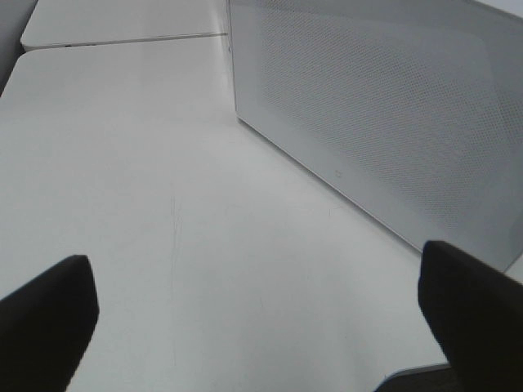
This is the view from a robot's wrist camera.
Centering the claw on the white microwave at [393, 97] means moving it 0.11 m to the right and 0.02 m up.
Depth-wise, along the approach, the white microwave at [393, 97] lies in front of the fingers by 0.22 m.
